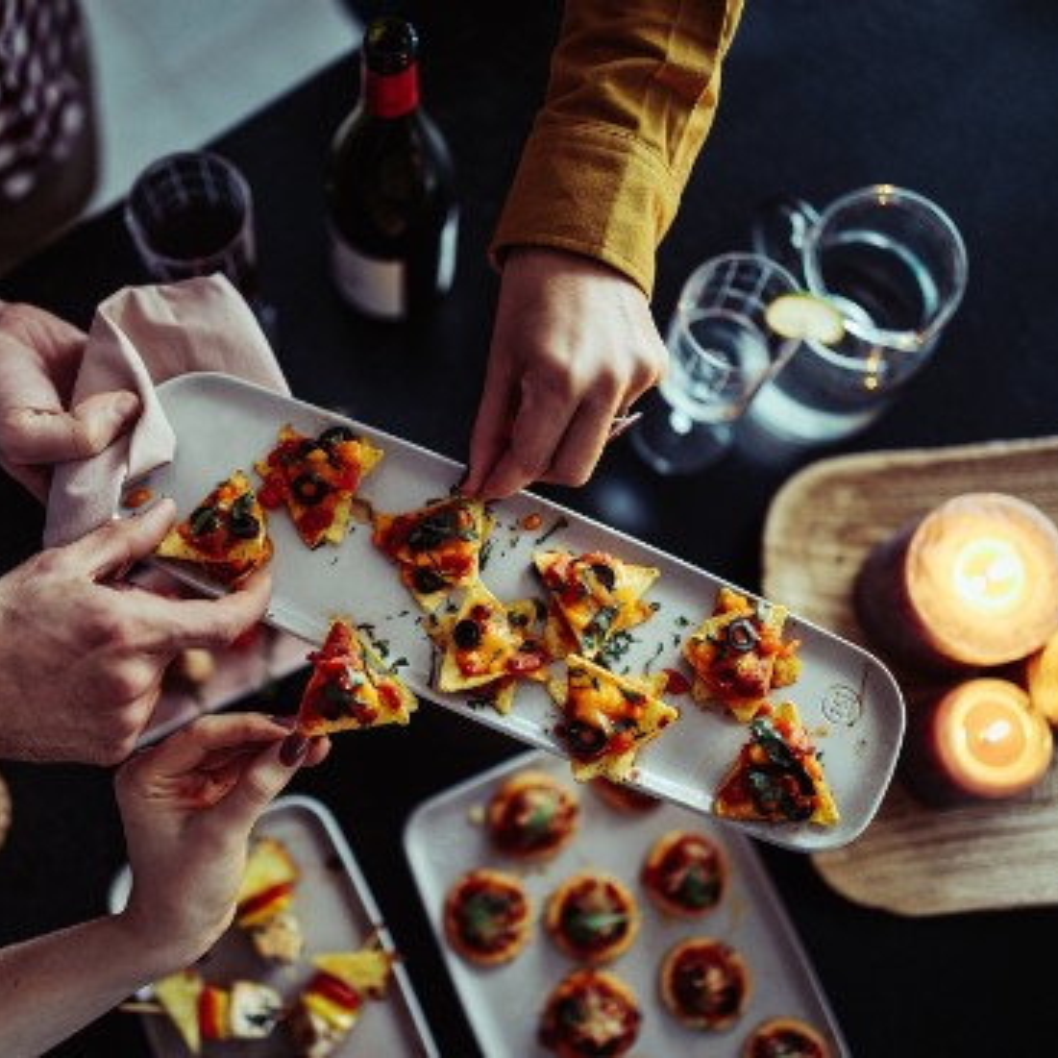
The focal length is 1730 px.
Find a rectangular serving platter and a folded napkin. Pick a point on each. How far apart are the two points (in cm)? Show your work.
Rectangular serving platter: pixel (508, 569), depth ≈ 88.9 cm
Folded napkin: pixel (139, 367), depth ≈ 88.4 cm
Gap in the image plane ≈ 21.5 cm
Depth gap = 88.9 - 88.4 = 0.5 cm
Total distance = √(gap in the image plane² + depth gap²) = √(21.5² + 0.5²) = 21.5 cm
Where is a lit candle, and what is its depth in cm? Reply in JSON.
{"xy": [967, 586], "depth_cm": 92.4}
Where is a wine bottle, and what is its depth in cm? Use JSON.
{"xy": [390, 188], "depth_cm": 100.0}
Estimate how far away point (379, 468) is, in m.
0.89
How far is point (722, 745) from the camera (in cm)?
87.9
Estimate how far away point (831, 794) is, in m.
0.88
